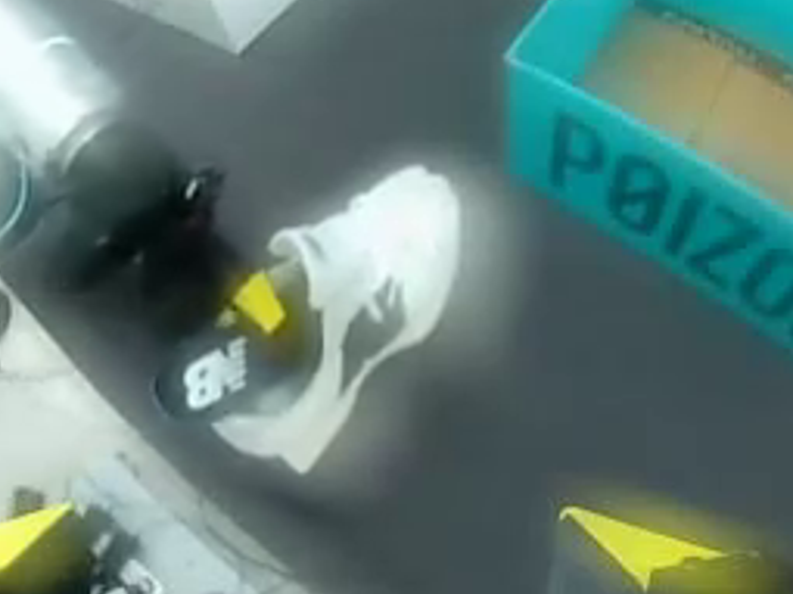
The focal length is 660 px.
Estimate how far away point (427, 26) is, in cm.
70.4
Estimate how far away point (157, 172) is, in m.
0.45
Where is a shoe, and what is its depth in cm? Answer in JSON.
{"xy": [380, 265], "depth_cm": 50.2}
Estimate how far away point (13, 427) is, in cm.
150.2
